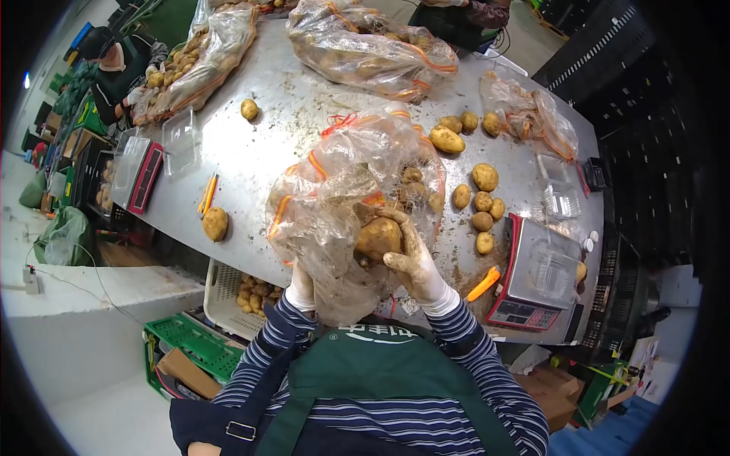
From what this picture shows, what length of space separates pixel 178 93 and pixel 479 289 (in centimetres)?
122.9

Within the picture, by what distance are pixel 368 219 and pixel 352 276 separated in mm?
80

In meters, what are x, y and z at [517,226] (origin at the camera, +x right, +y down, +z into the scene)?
(0.464, 0.004, 0.536)

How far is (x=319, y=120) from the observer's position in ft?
2.255

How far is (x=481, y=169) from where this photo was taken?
0.590m

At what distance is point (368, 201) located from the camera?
0.273 meters

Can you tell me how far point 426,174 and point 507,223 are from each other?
0.311m

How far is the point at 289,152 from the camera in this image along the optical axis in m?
0.675

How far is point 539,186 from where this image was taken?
0.633 meters

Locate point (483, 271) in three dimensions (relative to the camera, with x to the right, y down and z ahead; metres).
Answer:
(0.388, 0.137, 0.605)

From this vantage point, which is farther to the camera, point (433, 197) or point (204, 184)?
point (204, 184)

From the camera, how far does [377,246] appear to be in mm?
280

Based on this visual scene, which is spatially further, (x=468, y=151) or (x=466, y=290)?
(x=468, y=151)

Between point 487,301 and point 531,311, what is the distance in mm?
155

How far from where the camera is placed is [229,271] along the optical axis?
41.04 inches

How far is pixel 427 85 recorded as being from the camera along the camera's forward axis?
669 mm

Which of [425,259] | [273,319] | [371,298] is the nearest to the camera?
[425,259]

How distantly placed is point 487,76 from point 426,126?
1.245 ft

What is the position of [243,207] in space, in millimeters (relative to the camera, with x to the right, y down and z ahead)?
(-335, -53, 663)

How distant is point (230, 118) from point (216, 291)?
78.2cm

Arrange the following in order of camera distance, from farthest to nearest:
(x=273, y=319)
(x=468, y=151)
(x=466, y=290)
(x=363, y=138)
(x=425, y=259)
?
(x=468, y=151) → (x=466, y=290) → (x=363, y=138) → (x=273, y=319) → (x=425, y=259)

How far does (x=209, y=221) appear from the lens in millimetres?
585
